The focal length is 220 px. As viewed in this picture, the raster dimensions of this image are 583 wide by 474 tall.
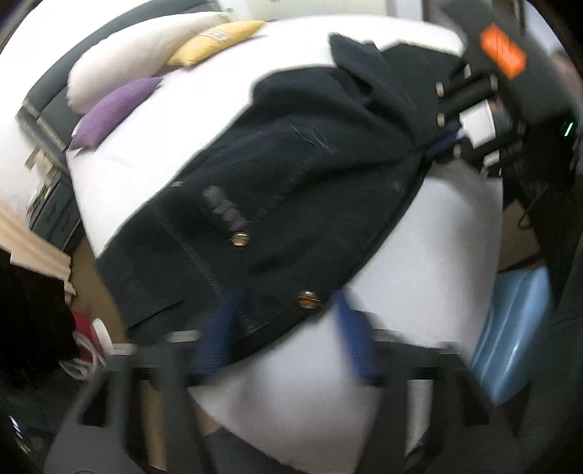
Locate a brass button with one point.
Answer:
(309,299)

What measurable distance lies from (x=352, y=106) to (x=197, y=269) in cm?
22.0

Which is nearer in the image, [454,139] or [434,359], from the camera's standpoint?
[434,359]

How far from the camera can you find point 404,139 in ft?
0.721

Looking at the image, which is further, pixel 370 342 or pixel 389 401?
pixel 370 342

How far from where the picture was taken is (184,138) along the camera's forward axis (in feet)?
1.258

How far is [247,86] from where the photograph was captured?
17.86 inches

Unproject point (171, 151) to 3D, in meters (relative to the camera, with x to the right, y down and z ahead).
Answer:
(-0.231, -0.168, 0.371)

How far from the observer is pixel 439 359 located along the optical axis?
60 mm

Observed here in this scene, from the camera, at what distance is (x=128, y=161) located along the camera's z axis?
421 millimetres

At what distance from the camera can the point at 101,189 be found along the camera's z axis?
40.5 cm

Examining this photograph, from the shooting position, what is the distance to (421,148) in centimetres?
21.2

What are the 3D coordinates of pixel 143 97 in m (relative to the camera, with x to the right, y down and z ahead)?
(-0.656, -0.630, 0.695)

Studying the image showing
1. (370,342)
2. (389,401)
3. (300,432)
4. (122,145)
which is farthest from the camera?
(122,145)

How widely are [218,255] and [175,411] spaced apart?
12.4cm

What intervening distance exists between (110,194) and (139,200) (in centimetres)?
14.8

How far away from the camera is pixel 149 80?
0.689 m

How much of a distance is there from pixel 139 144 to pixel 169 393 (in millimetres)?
613
